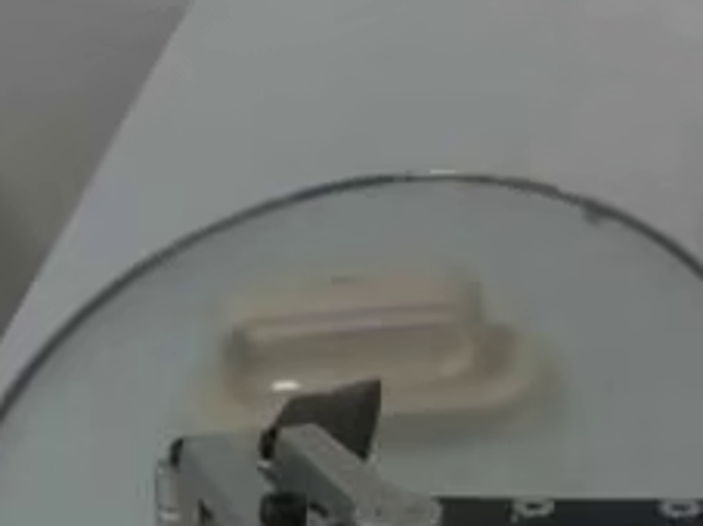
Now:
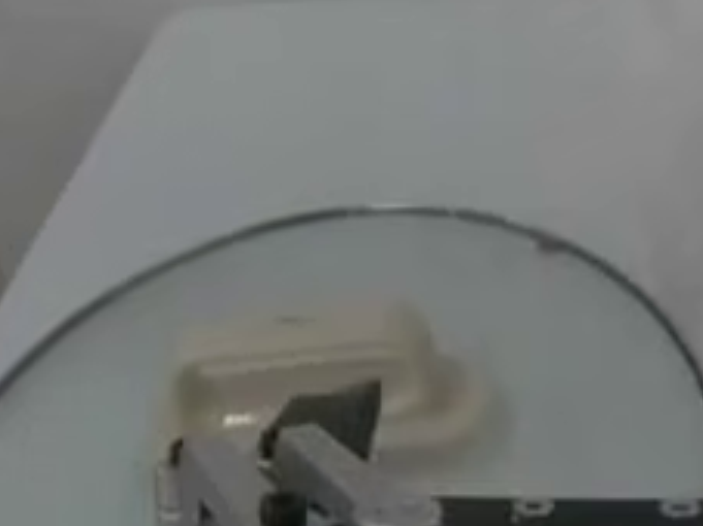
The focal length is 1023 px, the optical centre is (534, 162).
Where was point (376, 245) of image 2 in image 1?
[420, 211]
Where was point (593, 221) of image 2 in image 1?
[640, 186]
